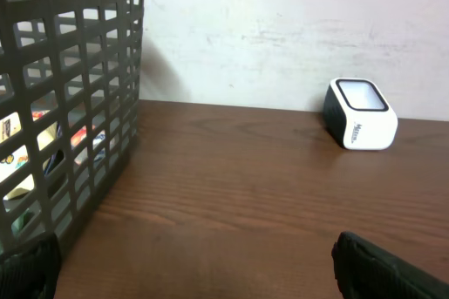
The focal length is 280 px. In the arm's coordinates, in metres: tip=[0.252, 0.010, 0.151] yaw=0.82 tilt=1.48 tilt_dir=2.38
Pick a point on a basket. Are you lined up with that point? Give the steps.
Basket: at (27, 55)
Where the gripper would land, going straight down: below the picture
Offset right in the picture ~ -0.102 m
Offset up in the picture ~ 0.109 m
Picture right, in the arm's axes = (cos(yaw), sin(yaw)) = (cos(0.82), sin(0.82)) = (0.682, 0.731)
Picture up, in the arm's axes = (-sin(yaw), cos(yaw)) = (-0.731, 0.682)
Move = offset right * picture right + offset up * picture up = -0.102 * (0.682, 0.731) + 0.109 * (-0.731, 0.682) = (-0.149, 0.000) m
Goal = tip + move = (0.252, 0.010) + (-0.149, 0.000) = (0.103, 0.010) m
Length of the move = sqrt((-0.149)**2 + 0.000**2) = 0.149 m
Lined up (within 0.02 m)? 0.149 >= 0.02, so no
